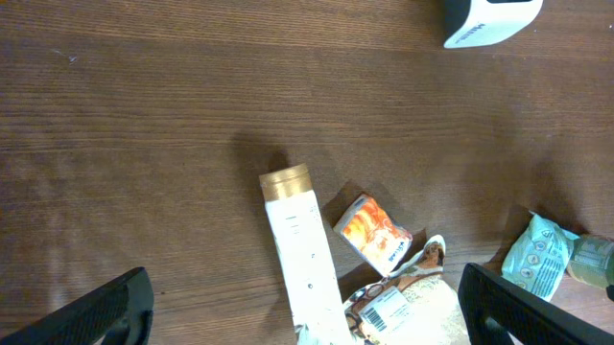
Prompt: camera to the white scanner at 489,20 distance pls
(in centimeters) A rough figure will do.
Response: It's about 32 centimeters away.

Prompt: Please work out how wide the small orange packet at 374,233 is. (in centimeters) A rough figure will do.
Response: I'd put it at 5 centimeters.

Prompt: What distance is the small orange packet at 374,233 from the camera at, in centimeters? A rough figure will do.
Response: About 32 centimeters from the camera.

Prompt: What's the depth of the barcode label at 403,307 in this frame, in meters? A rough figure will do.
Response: Its depth is about 0.32 meters.

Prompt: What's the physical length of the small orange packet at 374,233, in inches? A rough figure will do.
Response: Looks like 3 inches.

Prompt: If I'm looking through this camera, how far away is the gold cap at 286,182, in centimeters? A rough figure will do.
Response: I'd say 28 centimeters.

